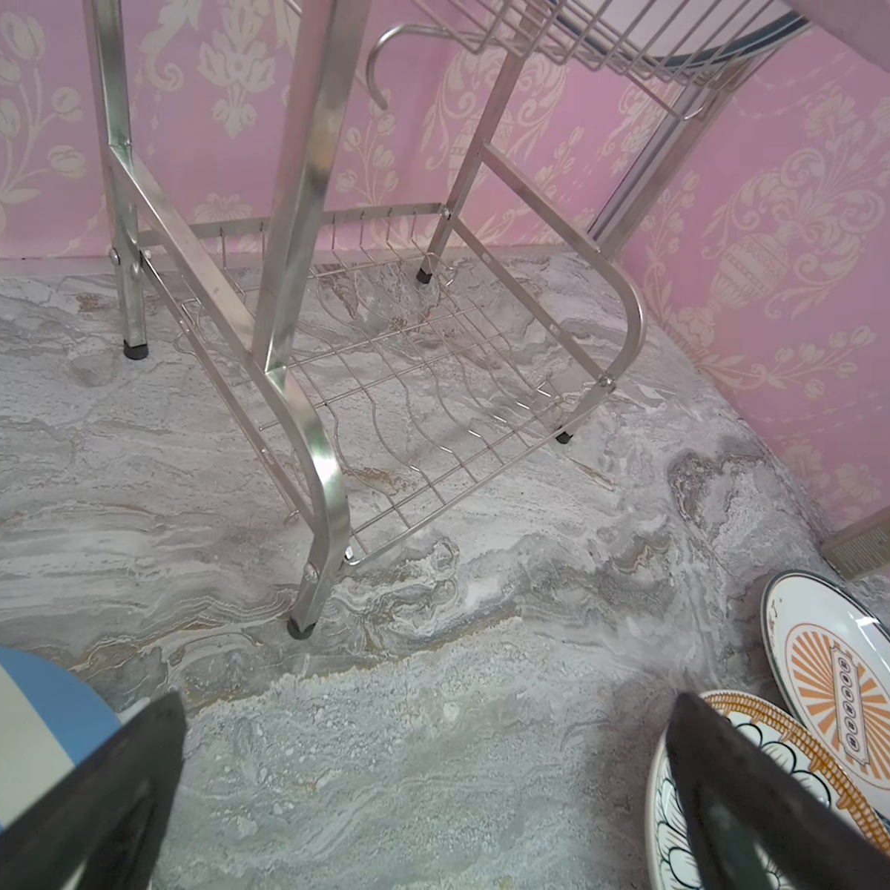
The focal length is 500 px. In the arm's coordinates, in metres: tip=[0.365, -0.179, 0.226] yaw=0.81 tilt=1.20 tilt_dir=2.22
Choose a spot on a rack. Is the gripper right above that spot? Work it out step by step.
Rack: at (403, 384)
Going straight down, the gripper lands at: (260, 829)
Error right in the picture ≈ 0.067 m
Error up in the picture ≈ 0.311 m
Picture right, in the arm's axes = (cos(yaw), sin(yaw)) = (cos(0.81), sin(0.81)) = (0.689, 0.724)
Picture up, in the arm's axes = (-sin(yaw), cos(yaw)) = (-0.724, 0.689)
Move = error right * picture right + error up * picture up = 0.067 * (0.689, 0.724) + 0.311 * (-0.724, 0.689) = (-0.179, 0.263) m
New position = tip + move = (0.365, -0.179) + (-0.179, 0.263) = (0.186, 0.084) m
Length of the move = sqrt((-0.179)^2 + 0.263^2) = 0.318 m
Lined up (within 0.02 m)? 0.318 >= 0.02, so no
